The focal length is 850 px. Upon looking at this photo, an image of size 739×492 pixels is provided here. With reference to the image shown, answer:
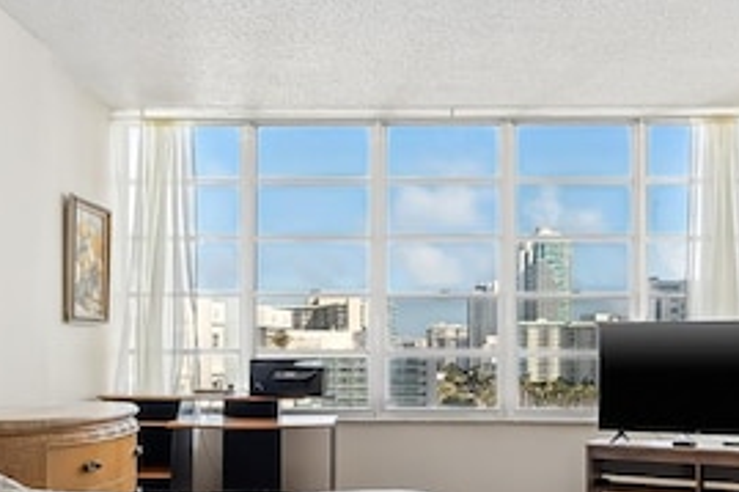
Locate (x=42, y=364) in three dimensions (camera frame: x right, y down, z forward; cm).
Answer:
(-164, 61, 425)

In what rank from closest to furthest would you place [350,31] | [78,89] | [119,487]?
1. [119,487]
2. [350,31]
3. [78,89]

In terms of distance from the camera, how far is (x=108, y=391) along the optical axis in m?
5.22

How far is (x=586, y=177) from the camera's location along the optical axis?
18.1ft

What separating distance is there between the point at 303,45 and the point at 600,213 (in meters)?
2.31

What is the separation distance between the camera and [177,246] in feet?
18.0

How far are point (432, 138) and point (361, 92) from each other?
2.62 feet

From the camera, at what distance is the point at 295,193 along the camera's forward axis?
562 cm

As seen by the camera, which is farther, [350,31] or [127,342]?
[127,342]

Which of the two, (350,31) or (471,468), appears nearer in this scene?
(350,31)

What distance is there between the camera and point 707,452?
4490 millimetres

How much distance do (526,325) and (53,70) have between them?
3.12 m

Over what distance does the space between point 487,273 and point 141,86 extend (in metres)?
2.37

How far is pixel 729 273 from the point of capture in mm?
5241

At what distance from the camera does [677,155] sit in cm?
549

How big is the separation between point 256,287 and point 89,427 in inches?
97.0

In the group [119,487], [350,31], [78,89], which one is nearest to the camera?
[119,487]

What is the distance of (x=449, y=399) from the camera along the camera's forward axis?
5.41 m

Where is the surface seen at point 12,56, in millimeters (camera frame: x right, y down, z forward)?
(-1621, -838, 4033)

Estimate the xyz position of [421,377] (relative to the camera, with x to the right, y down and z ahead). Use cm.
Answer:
(34, 87, 545)

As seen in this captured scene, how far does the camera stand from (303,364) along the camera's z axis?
4.99 m

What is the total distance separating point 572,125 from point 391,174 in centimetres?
120

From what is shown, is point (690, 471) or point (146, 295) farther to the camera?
point (146, 295)
